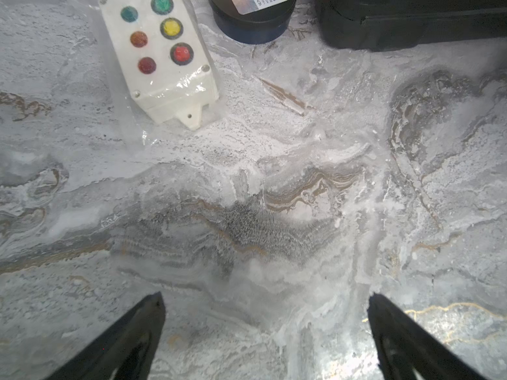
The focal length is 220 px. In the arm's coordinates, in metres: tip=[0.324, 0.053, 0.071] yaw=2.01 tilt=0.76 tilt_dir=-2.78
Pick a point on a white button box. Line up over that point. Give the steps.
White button box: pixel (160, 61)
Going straight down, the gripper lands at: (260, 287)
Gap right in the image ≈ -0.071 m
Gap up in the image ≈ 0.141 m
Image right, in the arm's axes = (cos(yaw), sin(yaw)) = (cos(2.01), sin(2.01)) = (-0.425, 0.905)
Image up, in the arm's axes = (-sin(yaw), cos(yaw)) = (-0.905, -0.425)
Move = gap right × image right + gap up × image up = -0.071 × (-0.425, 0.905) + 0.141 × (-0.905, -0.425) = (-0.097, -0.124) m
Goal = tip + move = (0.324, 0.053) + (-0.097, -0.124) = (0.227, -0.071) m
Distance to move = √((-0.097)² + (-0.124)²) = 0.157 m
Lined up already (within 0.02 m)? 0.157 ≥ 0.02, so no
